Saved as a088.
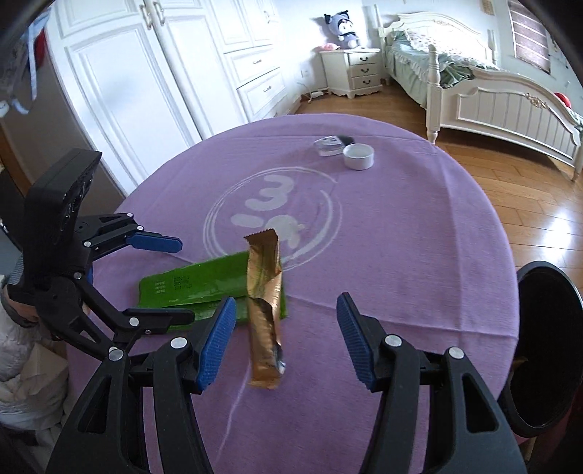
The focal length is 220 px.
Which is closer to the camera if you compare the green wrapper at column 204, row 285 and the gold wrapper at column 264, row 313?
The gold wrapper.

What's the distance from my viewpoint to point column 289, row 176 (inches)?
Approx. 10.3 inches.

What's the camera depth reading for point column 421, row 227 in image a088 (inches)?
Approx. 6.6 inches.

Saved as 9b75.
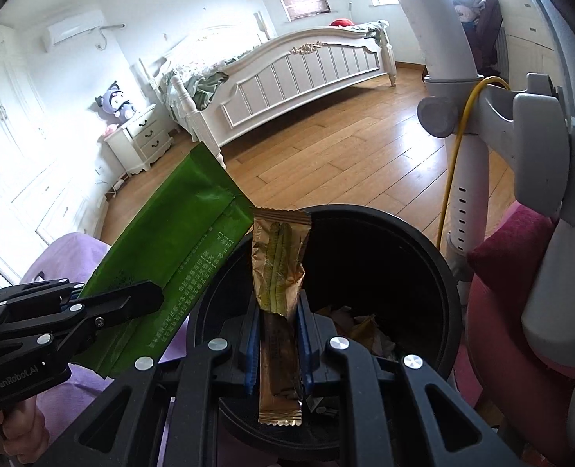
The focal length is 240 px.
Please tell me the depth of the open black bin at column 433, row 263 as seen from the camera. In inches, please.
Approx. 7.9 inches.

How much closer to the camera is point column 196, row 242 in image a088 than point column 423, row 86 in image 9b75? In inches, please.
59.0 inches.

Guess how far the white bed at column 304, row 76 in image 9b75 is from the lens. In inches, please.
Approx. 57.4 inches.

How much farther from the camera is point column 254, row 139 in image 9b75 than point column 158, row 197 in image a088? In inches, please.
55.0 inches.

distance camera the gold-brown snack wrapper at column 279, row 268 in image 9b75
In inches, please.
Approx. 4.5 inches.

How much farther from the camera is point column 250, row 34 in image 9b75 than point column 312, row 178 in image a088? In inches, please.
92.8 inches.

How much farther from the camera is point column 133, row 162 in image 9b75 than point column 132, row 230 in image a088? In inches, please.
79.0 inches.

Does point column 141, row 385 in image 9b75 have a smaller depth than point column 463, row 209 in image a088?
Yes.

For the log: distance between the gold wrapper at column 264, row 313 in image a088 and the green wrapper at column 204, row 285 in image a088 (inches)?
Approx. 2.7 inches.

